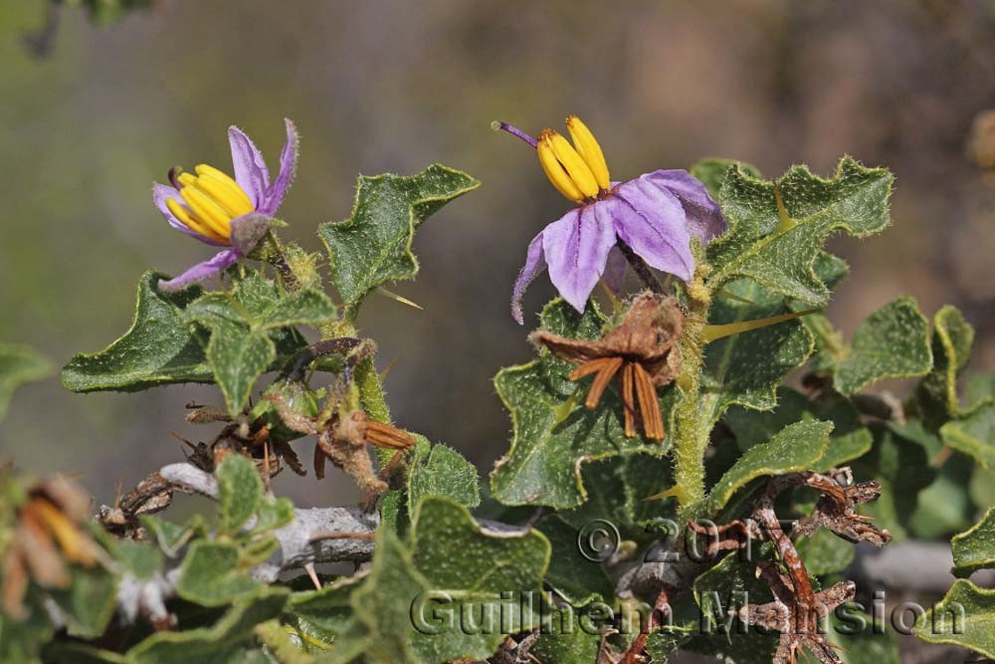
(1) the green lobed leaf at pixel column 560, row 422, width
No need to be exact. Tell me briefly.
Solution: Approximately 17 millimeters.
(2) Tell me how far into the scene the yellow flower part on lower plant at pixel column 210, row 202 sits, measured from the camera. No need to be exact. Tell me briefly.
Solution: About 121 millimeters from the camera.
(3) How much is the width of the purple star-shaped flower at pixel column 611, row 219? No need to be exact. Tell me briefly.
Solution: 17 millimeters or so.
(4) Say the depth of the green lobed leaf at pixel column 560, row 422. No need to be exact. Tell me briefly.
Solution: Roughly 120 millimeters from the viewpoint.
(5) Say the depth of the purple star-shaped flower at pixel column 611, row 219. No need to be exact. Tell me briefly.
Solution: 123 millimeters.
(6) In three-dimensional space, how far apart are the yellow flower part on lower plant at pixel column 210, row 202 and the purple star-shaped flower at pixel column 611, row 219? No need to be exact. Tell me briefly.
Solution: Best guess: 35 millimeters.
